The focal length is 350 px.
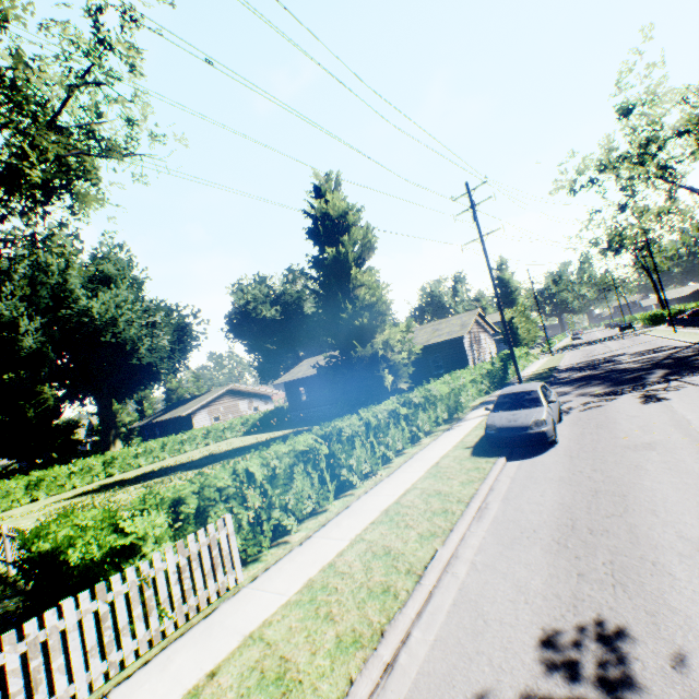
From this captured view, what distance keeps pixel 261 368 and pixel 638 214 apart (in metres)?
53.4

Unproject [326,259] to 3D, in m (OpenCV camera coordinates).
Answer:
(-1.84, -7.07, 27.41)

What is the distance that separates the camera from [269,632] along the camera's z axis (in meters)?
4.90

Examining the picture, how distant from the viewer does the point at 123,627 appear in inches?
198

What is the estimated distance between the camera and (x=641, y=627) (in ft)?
12.3

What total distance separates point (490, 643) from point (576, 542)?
248 cm

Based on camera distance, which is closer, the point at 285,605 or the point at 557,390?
the point at 285,605

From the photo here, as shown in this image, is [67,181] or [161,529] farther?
[67,181]

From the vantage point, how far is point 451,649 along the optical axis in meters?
4.06

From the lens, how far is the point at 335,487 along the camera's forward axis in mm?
10672

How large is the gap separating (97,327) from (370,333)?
90.3ft

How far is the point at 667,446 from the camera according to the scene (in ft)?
27.5

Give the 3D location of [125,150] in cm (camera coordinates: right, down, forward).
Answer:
(-1133, -1006, 1764)

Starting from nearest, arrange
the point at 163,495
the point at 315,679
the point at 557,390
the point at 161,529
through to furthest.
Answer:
the point at 315,679, the point at 161,529, the point at 163,495, the point at 557,390

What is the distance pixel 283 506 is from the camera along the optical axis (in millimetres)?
8281

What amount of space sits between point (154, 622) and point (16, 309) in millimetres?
37414

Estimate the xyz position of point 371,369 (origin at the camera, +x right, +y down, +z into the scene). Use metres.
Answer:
(1.69, 1.53, 26.41)

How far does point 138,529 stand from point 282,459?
3.34 m

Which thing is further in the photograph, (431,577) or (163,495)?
(163,495)

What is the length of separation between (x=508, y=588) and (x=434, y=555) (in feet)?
4.26

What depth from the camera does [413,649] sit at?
420cm

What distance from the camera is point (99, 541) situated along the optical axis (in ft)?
17.3

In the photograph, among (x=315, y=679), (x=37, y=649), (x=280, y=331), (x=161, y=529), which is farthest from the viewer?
(x=280, y=331)
